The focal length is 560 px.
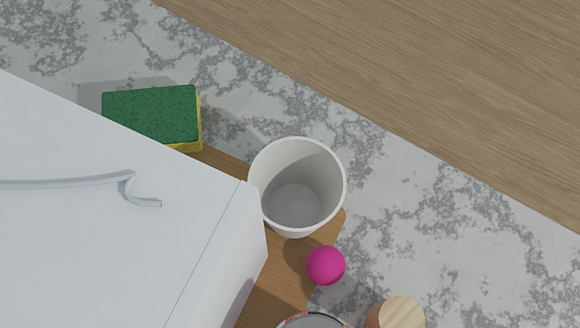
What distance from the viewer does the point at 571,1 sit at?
142.9 centimetres

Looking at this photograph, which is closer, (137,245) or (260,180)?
(137,245)

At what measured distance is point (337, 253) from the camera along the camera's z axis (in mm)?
550

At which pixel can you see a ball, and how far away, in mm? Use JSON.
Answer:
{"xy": [325, 265], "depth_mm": 540}

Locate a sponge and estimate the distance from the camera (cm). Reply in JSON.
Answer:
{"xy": [159, 114], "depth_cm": 58.7}

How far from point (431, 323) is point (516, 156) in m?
0.846

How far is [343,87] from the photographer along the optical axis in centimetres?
134.6

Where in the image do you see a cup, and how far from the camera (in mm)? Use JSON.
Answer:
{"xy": [298, 185], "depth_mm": 601}

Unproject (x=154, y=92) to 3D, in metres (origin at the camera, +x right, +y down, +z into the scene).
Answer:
(-0.144, -0.076, 0.595)

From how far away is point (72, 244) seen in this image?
0.317 meters

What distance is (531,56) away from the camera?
1.380m

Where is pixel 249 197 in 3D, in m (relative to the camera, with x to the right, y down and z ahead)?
(-0.023, 0.020, 0.327)

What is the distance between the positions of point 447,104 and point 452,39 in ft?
0.581

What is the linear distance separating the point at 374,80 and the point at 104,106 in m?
0.872

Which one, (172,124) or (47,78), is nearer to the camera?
(172,124)

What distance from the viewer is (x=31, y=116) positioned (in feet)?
1.118

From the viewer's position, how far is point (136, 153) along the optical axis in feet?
1.098

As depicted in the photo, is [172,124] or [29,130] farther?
[172,124]

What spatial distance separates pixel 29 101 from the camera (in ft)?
1.128

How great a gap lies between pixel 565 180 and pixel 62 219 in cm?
122.6
